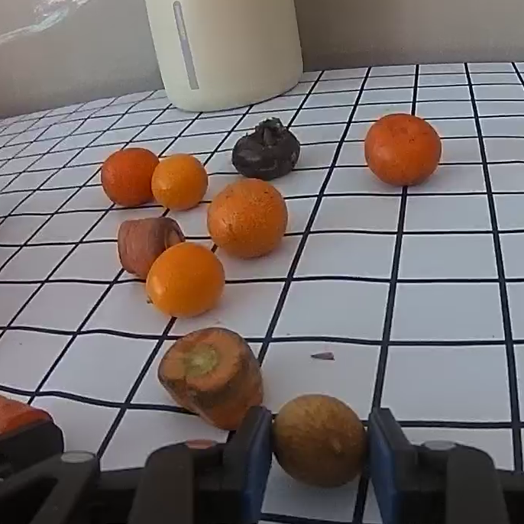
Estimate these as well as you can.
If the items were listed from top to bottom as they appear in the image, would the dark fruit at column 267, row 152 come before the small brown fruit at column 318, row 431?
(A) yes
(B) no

(A)

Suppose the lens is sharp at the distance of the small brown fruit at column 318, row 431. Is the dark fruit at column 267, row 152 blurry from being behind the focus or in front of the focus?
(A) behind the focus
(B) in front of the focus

(A)

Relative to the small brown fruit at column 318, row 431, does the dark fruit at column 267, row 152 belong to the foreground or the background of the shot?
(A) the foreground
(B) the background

(B)

